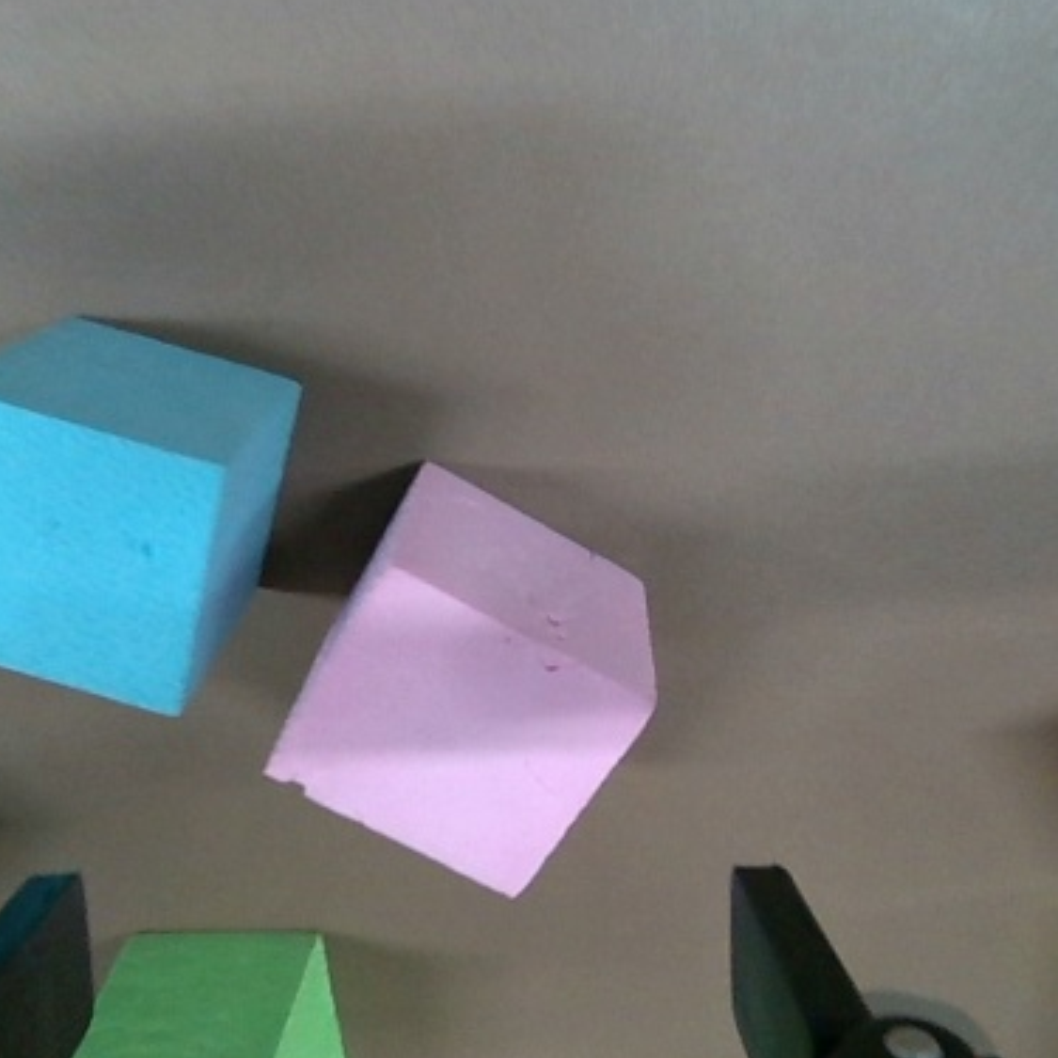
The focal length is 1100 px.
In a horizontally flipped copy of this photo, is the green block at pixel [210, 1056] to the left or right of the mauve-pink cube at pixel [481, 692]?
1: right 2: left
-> 1
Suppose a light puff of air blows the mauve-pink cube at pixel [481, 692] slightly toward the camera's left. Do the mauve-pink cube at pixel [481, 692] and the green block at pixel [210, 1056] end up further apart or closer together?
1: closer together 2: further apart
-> 1
